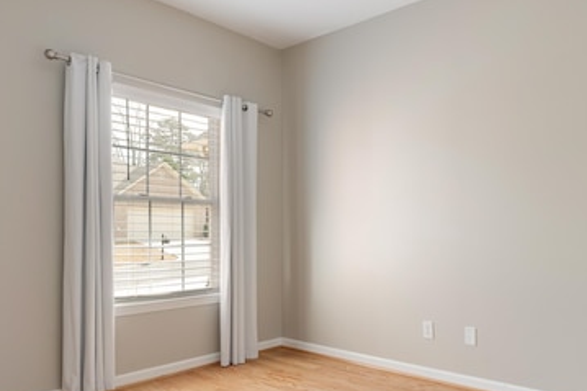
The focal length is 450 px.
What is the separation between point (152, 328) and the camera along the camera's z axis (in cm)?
364

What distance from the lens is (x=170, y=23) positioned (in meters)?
3.89

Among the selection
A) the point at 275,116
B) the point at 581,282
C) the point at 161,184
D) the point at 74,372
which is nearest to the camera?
the point at 581,282

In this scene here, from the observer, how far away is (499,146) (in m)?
2.98

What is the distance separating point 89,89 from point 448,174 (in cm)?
255

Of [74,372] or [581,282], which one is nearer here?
[581,282]

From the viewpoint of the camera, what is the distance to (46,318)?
316cm

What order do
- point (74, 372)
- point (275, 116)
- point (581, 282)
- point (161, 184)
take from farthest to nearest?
point (275, 116) > point (161, 184) > point (74, 372) > point (581, 282)

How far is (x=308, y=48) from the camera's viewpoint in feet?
14.5

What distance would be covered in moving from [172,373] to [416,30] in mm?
3310

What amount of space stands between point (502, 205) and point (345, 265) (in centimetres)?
151

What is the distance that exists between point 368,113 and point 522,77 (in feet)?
4.29

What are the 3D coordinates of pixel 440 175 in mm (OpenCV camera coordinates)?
(1121, -145, 3304)

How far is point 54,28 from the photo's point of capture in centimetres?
333

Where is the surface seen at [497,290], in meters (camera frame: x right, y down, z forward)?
(1.41, 0.65, 2.91)

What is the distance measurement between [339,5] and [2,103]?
2.41 metres

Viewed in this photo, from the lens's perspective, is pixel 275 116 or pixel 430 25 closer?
pixel 430 25

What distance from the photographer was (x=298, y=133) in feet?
14.7

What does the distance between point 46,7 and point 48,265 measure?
1676 millimetres

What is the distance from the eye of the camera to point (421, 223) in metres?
3.41

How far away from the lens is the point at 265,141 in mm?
4495

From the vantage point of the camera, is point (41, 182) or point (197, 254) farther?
point (197, 254)

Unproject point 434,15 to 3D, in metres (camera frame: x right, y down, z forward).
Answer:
(1.09, -1.36, 3.43)
